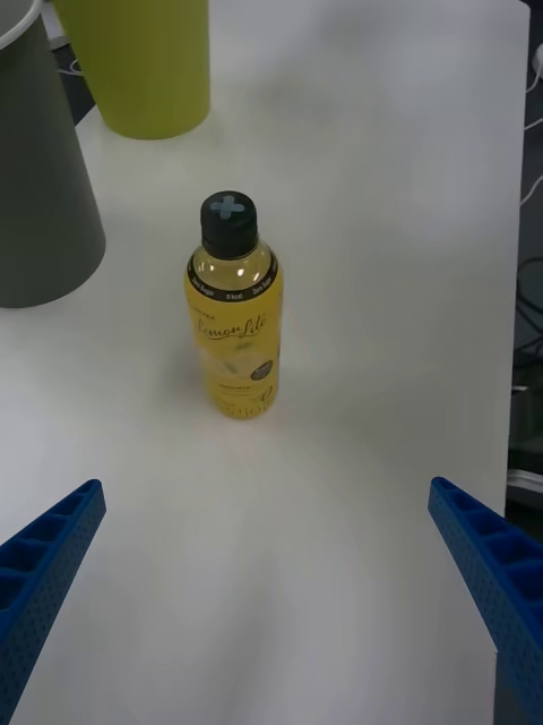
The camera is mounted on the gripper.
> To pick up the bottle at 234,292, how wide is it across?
about 5.7 cm
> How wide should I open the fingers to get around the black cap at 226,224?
about 2.9 cm
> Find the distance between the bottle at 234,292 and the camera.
about 25.7 cm
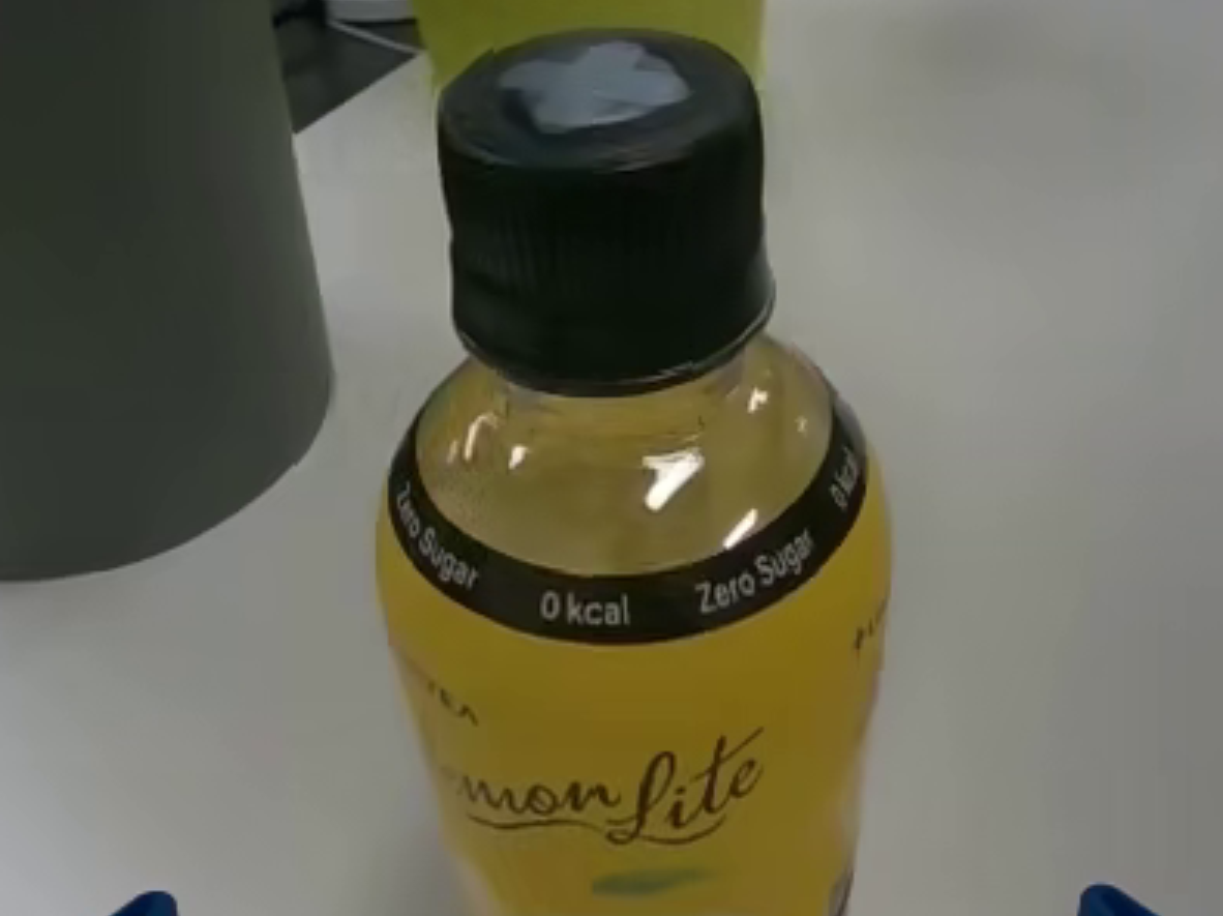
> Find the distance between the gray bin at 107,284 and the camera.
about 31.4 cm
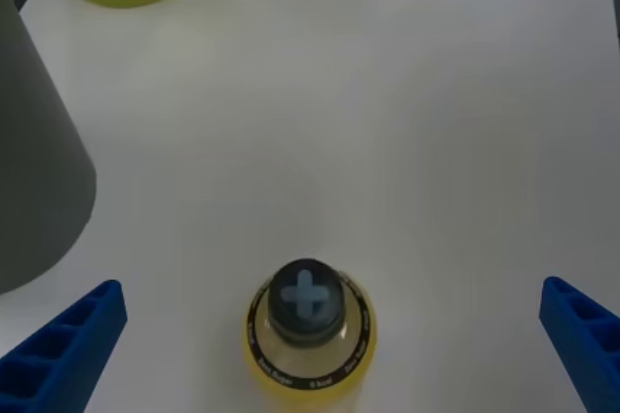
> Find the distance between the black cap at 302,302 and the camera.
about 21.5 cm
